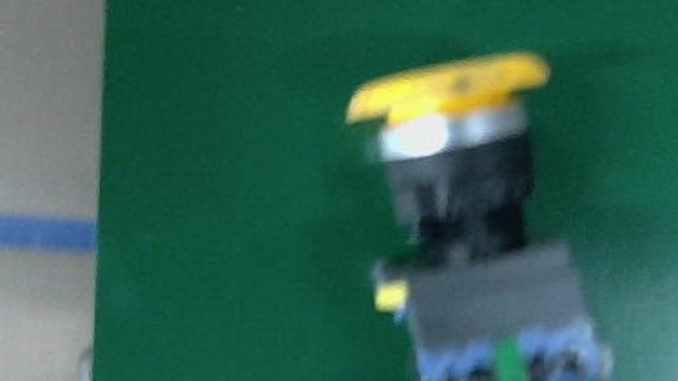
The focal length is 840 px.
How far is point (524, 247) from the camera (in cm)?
16.2
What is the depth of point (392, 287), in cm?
16.5
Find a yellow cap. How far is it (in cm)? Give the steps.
Location: (483, 82)
Edge pixels: (348, 108), (548, 71)
Span in the image = sqrt((548 - 348)^2 + (108 - 71)^2) = 203 px
Physical span ≈ 4.1 cm
Distance from the camera = focal length * physical span / span in the image = 840 * 4.1 / 203 = 17.0 cm
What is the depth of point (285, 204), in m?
0.18
